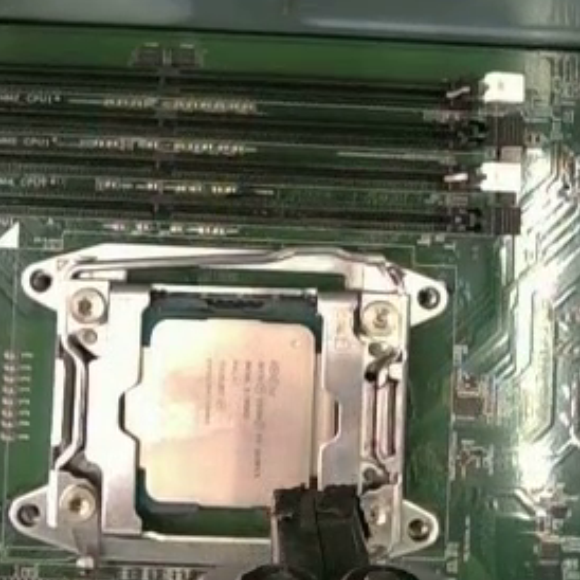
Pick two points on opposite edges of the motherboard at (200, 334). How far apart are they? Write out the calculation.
True size: about 13.0 cm
Endpoints: (200, 34), (200, 576)
Size in the image = 576 - 34 = 542 px
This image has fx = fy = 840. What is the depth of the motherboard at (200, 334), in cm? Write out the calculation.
Depth = focal length * true size / size in the image = 840 * 13.0 / 542 = 20.1 cm
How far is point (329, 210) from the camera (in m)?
0.204
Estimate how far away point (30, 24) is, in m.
0.207
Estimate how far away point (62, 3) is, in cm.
19.8
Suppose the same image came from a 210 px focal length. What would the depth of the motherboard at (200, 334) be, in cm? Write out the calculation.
Depth = focal length * true size / size in the image = 210 * 13.0 / 542 = 5.0 cm
